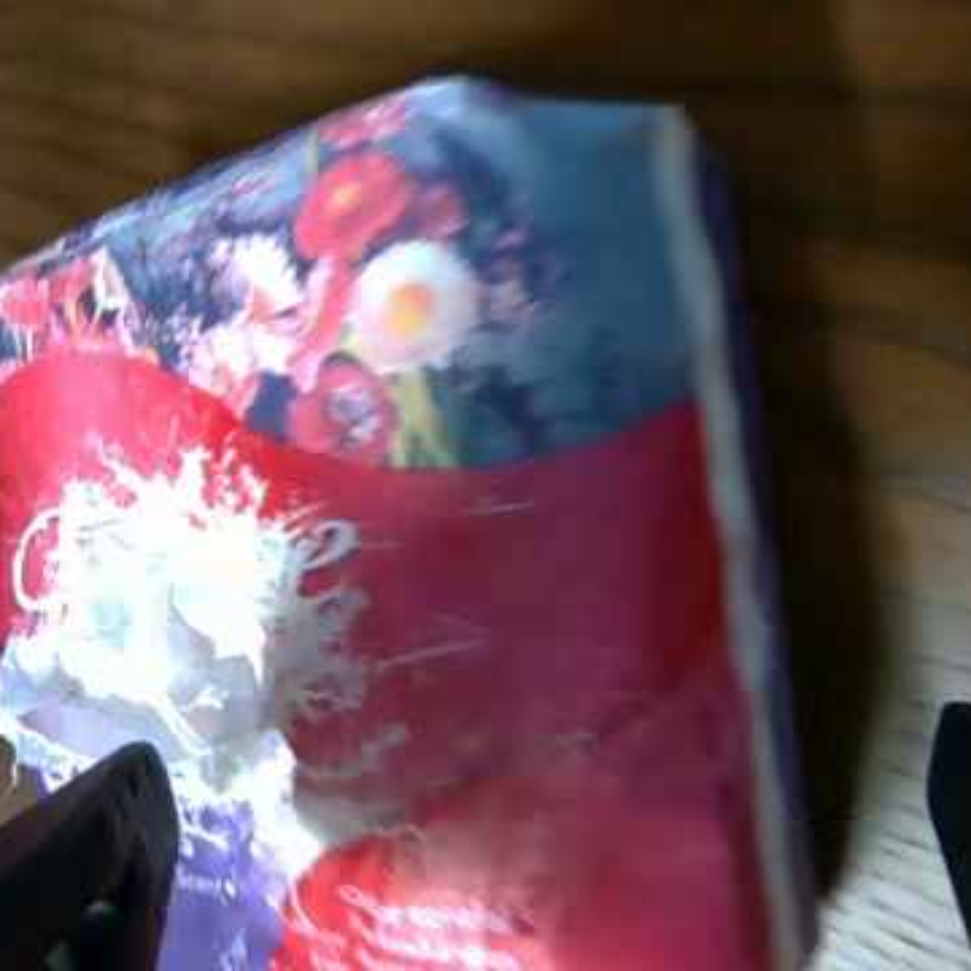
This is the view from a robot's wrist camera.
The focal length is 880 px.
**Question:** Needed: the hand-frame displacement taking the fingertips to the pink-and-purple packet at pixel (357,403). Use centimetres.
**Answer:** 1.7 cm left; 4.2 cm up; 1.1 cm forward

